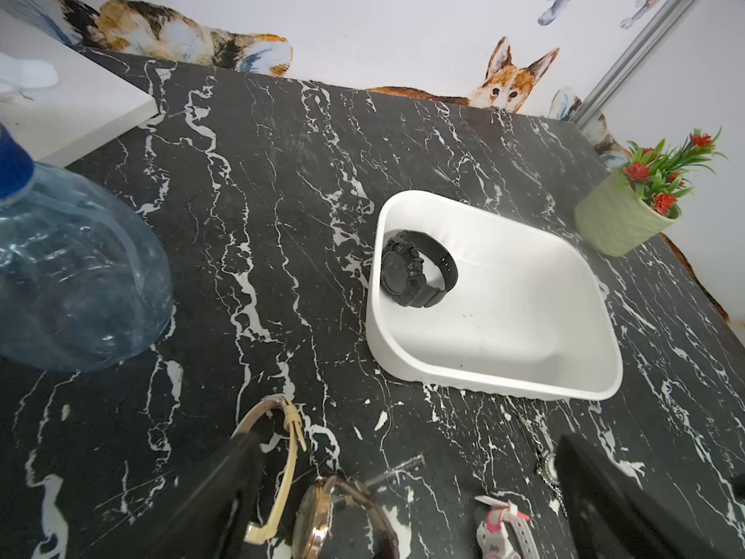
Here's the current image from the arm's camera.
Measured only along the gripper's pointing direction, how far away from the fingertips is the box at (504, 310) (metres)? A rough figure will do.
Estimated 0.23 m.
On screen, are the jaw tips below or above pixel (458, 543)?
The jaw tips appear above pixel (458, 543) in the picture.
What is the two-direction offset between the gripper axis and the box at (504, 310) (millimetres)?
It's 105 mm right and 104 mm down.
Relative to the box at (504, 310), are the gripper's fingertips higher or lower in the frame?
In the frame, the gripper's fingertips appear lower than the box at (504, 310).
